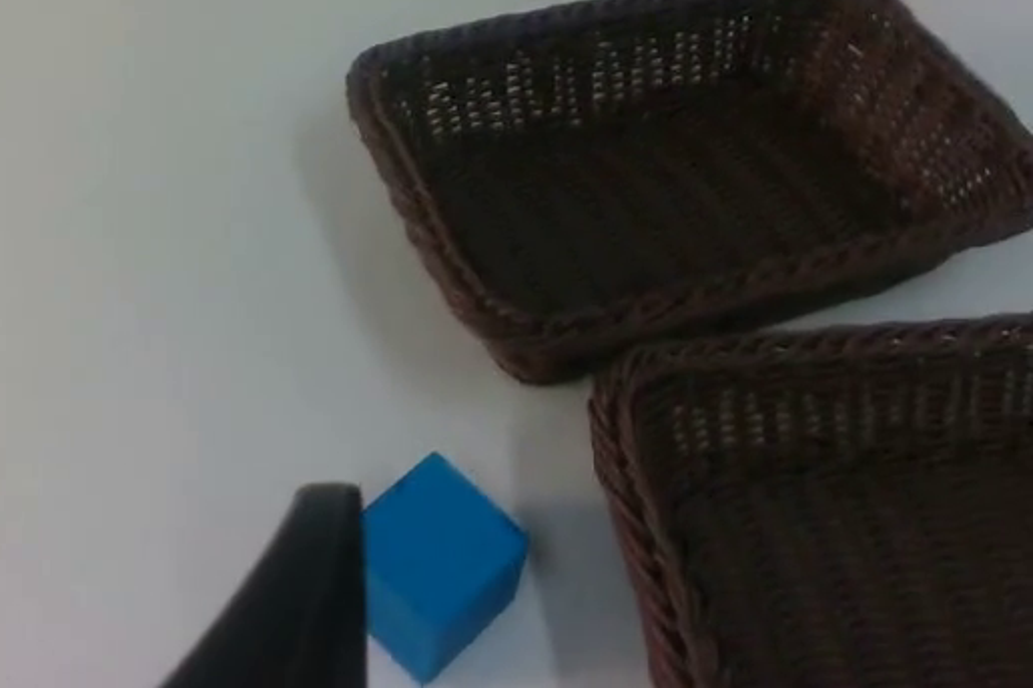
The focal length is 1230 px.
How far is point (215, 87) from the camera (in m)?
0.657
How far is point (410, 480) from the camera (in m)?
0.445
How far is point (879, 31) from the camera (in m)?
0.620
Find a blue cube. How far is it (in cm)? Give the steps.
Pixel: (442, 548)
Endpoints: (370, 506), (489, 625)
Apparent span = sqrt((489 - 370)^2 + (625 - 506)^2) = 168 px
Actual span ≈ 6.3 cm
Distance from the camera = focal length * actual span / apparent span = 1230 * 6.3 / 168 = 46.1 cm
